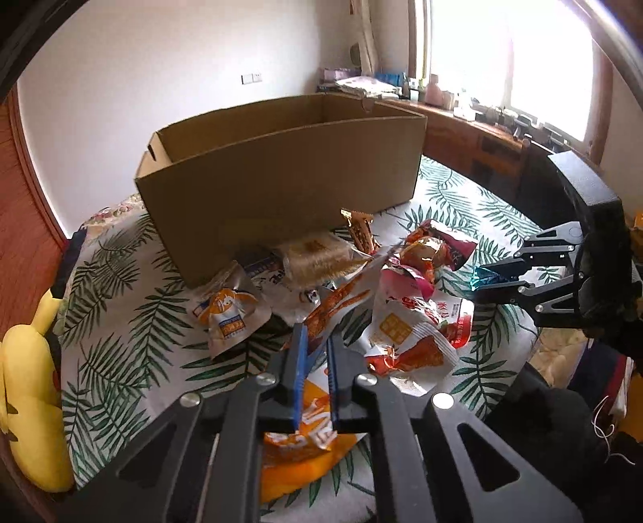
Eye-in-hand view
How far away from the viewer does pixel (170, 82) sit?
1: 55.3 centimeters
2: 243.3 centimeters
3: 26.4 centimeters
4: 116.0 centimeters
4
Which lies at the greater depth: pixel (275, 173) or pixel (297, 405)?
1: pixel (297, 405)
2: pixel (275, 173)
2
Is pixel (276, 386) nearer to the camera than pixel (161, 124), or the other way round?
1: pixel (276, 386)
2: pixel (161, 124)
1
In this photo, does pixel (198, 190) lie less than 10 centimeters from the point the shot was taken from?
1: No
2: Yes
1
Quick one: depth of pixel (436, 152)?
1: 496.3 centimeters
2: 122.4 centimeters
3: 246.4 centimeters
2
